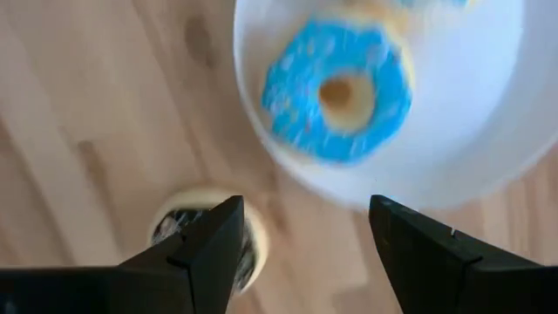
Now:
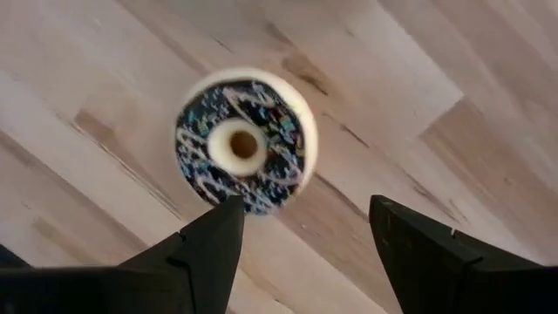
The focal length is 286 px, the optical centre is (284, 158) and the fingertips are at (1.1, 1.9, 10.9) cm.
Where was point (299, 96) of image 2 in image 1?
[266, 234]
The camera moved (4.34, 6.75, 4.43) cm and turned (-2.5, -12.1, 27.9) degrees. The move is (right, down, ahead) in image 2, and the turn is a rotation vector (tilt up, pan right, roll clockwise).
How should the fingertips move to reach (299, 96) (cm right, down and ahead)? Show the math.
In image 1: (266, 234)
Lens distortion: small
Without the rotation = (266, 234) rotated by (2.5, 12.1, -27.9) degrees = (360, 208)
Shift in y = 208 - 96 = 112 px
Pixels from centre = 208 - 158 = 50 px
Depth = (focal length * move down - pixels from centre * move ahead) / shift = (286 * 6.75 - 50 * 4.43) / 112 = (1930.5 - 221.5) / 112 = 1709 / 112 = 15.3 cm
Right of the camera = (x - centre x) * depth / focal length = (299 - 284) * 15.3 / 286 = 0.8 cm
Down from the camera = (y - centre y) * depth / focal length = (96 - 158) * 15.3 / 286 = -3.3 cm
From the fingertips = (right, down, depth) - fingertips = (0.8, -3.3, 15.3) - (1.1, 1.9, 10.9) = (-0.3, -5.2, 4.4) cm
Would closing now pinch that exact spot? no
